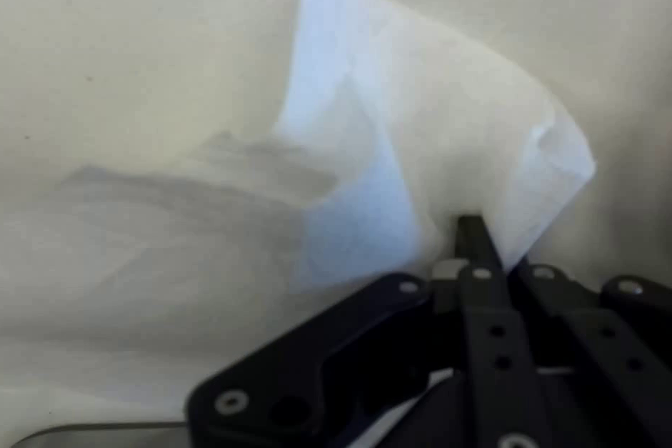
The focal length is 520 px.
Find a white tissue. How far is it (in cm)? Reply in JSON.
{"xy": [112, 291], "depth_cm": 16.0}
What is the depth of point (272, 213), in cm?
15.7
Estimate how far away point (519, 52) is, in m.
0.150
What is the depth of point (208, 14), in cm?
13.8
